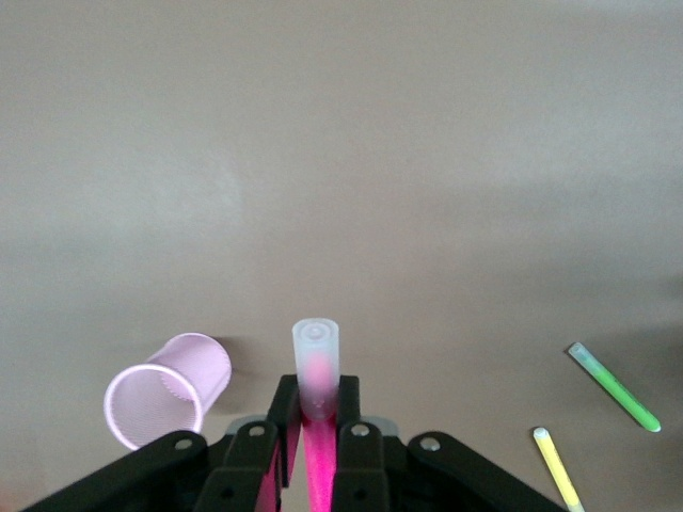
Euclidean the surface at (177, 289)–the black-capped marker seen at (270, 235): no black-capped marker in this image
